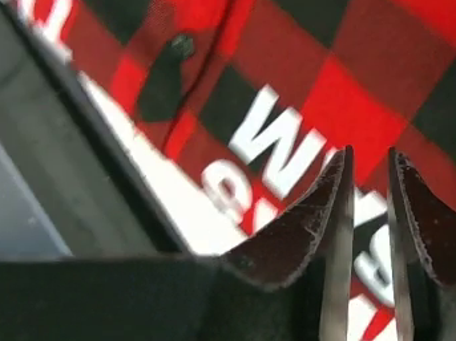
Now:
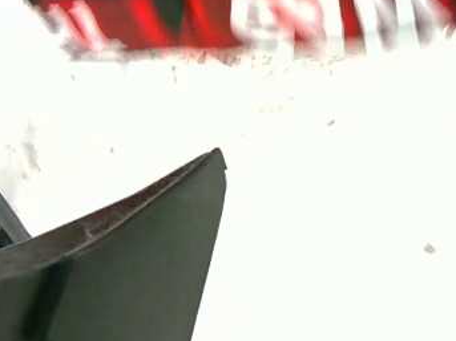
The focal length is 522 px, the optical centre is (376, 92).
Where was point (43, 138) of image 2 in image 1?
out of view
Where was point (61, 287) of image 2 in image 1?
on the gripper
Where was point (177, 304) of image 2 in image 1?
on the gripper
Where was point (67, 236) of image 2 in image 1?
on the gripper
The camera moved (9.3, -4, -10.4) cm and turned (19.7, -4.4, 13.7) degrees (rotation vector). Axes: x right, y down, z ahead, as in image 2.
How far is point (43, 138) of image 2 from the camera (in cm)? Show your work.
Match in image 1: out of view, so can't triangulate
Estimated depth ≈ 44.4 cm
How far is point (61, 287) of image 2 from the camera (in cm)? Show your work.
Match in image 1: it moves with the camera, so can't triangulate
Estimated depth ≈ 7.2 cm
